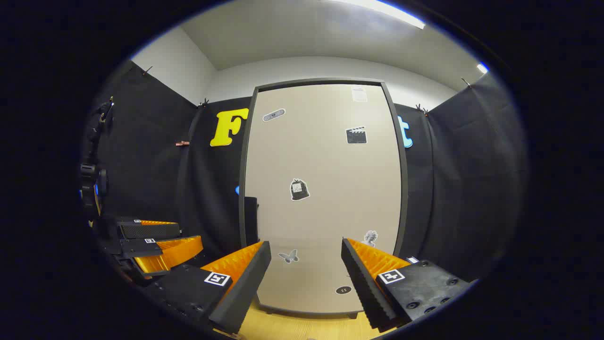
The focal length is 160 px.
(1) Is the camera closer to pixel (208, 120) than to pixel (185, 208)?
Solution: No
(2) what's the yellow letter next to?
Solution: the tall framed beige panel
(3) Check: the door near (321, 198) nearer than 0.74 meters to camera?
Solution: Yes
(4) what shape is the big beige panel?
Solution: It's a tall rectangle, bowed a bit by the fisheye lens.
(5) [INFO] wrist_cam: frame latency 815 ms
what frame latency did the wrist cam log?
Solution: 815 ms
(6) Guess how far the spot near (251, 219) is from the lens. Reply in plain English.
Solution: About 0.326 meters.
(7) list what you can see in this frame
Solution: A beige panel with stickers, a yellow F, a blue letter, black curtains, orange and black gripper fingers, and a ceiling light.
